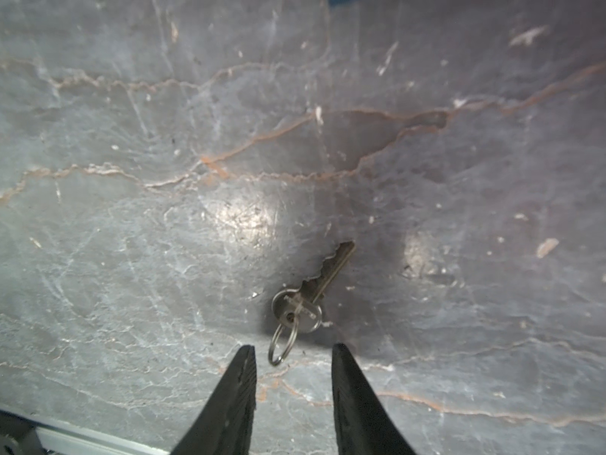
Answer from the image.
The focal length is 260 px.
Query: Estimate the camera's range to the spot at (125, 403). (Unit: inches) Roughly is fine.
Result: 6 in
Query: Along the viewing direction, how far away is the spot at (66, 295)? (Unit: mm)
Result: 116 mm
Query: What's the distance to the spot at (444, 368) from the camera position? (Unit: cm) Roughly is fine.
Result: 10 cm
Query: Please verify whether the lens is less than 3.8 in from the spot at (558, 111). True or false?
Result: True
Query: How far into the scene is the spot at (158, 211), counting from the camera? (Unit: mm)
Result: 92 mm
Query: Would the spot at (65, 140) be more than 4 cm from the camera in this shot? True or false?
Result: True
